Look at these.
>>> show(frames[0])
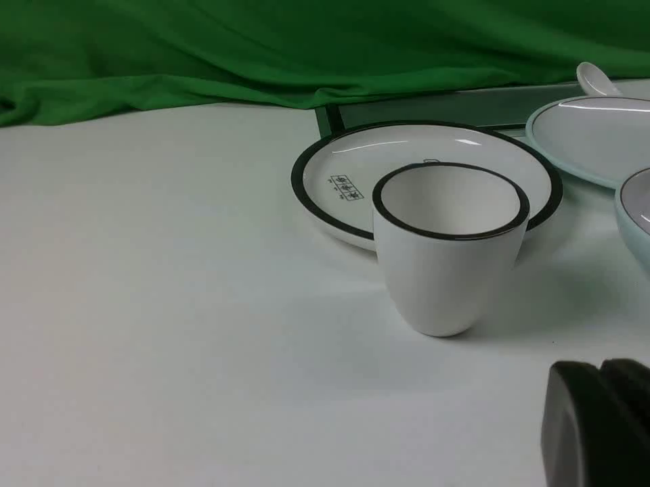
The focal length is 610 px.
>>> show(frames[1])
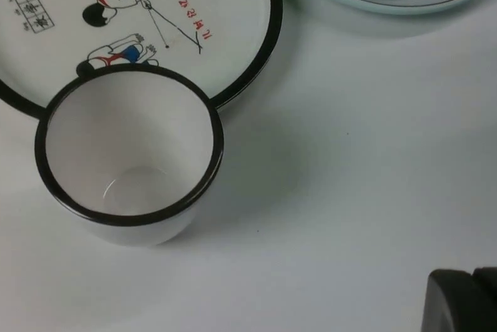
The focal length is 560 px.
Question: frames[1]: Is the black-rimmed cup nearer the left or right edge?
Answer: left

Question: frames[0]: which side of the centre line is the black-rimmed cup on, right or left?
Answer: right

